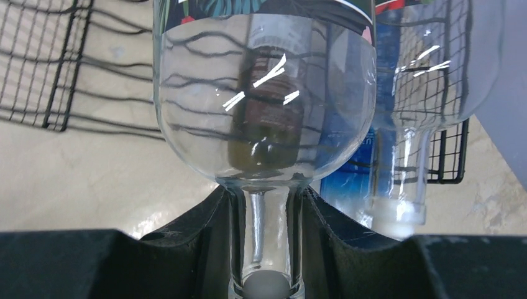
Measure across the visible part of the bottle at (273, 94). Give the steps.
True size ≈ 2.1 cm
Endpoints: (240, 90), (302, 98)
Size in pixels = √((302 − 240)² + (98 − 90)²) = 63 px
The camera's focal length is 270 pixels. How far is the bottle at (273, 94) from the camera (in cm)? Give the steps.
Distance = focal length × true size / size in pixels = 270 × 2.1 / 63 = 9.0 cm
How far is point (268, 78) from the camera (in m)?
0.088
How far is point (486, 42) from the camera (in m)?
0.148
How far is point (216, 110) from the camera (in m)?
0.092
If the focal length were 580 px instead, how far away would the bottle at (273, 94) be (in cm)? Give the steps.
Distance = focal length × true size / size in pixels = 580 × 2.1 / 63 = 19.3 cm
